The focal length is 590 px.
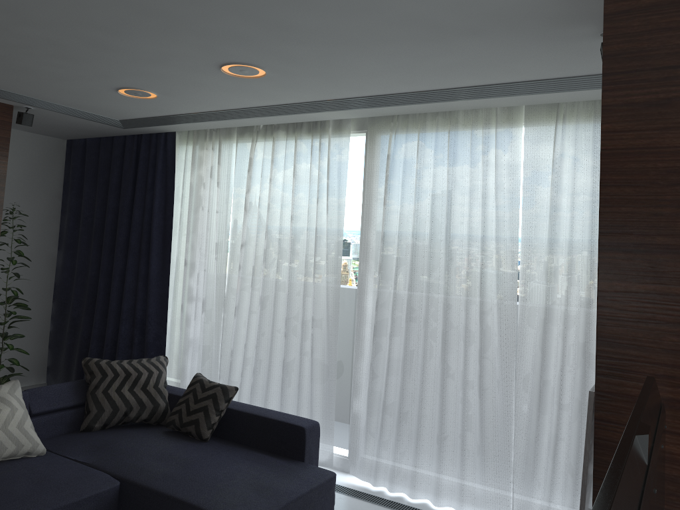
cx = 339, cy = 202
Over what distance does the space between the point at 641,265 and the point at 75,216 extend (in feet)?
17.8

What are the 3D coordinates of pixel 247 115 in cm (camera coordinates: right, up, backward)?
(-69, 65, -439)

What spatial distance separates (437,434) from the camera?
12.4 ft

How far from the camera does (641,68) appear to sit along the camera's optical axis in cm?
183

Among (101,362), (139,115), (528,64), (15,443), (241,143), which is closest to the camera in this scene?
(528,64)

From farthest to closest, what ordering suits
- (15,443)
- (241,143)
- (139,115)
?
(241,143) > (139,115) > (15,443)

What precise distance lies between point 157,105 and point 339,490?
294cm

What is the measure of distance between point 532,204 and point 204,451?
2.50 meters

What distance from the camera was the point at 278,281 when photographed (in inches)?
181

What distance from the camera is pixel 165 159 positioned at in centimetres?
533

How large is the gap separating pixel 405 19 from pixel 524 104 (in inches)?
59.1

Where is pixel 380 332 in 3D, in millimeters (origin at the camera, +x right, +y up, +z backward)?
(281, -892, -4034)

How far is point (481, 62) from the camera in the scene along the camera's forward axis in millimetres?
2892

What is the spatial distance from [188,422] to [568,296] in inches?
98.7

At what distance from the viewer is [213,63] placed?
10.3 ft

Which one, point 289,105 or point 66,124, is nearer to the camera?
point 289,105

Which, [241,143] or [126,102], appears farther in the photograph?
[241,143]

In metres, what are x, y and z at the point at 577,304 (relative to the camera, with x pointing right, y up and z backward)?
(1.40, -0.60, -3.46)

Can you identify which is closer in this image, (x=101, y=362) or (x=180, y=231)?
(x=101, y=362)

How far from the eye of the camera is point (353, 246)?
174 inches

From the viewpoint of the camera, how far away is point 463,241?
3856mm

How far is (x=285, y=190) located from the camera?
4651mm

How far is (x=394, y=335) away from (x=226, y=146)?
86.2 inches
